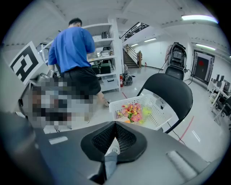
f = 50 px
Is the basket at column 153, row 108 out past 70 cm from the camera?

no

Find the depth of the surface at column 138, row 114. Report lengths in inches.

12.0 in

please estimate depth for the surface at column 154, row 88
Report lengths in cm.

40.0 cm

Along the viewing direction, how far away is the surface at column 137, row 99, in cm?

39.4 cm

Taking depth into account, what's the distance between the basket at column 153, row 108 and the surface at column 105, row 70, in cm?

123.1 cm

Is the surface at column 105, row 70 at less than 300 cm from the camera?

yes

